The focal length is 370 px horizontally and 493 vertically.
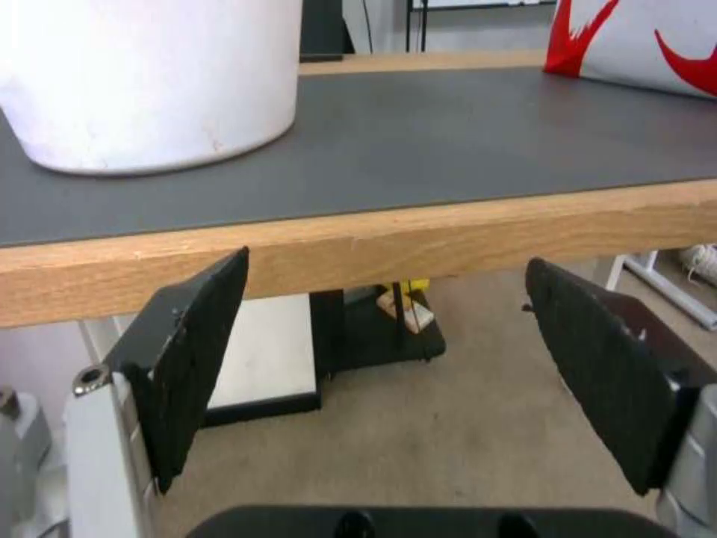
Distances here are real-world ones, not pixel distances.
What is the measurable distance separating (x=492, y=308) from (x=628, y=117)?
123.4cm

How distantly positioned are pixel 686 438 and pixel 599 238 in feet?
0.523

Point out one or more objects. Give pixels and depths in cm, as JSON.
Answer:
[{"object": "light wooden rectangular table", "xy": [448, 232], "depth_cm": 19.5}]

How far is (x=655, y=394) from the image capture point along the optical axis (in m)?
0.077

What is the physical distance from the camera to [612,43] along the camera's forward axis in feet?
1.374

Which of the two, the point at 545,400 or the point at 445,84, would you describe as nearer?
the point at 445,84

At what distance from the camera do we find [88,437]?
6.7cm

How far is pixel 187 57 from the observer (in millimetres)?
209

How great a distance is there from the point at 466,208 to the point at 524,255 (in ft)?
0.129

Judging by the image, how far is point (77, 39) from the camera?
0.612ft

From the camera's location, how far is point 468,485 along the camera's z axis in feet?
3.165

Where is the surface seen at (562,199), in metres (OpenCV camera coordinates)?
(0.120, -0.032, 0.213)

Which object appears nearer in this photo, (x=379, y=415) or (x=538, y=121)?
(x=538, y=121)

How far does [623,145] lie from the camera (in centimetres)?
27.3

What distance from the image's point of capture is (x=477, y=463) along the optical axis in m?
1.009

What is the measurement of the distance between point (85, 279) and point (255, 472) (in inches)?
36.80

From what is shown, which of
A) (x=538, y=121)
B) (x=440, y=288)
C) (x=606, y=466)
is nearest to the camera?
(x=538, y=121)

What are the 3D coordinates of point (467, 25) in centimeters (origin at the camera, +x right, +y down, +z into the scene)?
(90.2, -152.4, 298.7)
